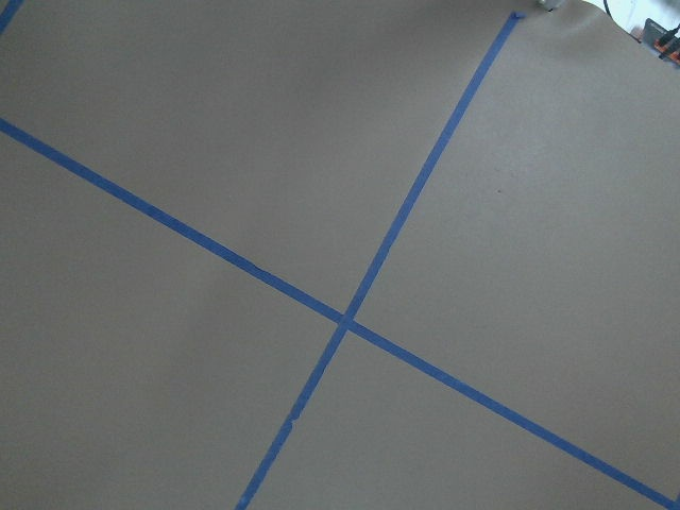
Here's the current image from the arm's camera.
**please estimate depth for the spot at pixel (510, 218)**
48.9 centimetres

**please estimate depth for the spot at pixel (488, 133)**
48.9 centimetres

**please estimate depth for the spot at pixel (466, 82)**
48.8 centimetres

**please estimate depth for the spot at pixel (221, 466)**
44.7 centimetres

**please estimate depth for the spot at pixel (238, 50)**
46.2 centimetres

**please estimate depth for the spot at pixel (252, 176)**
46.0 centimetres

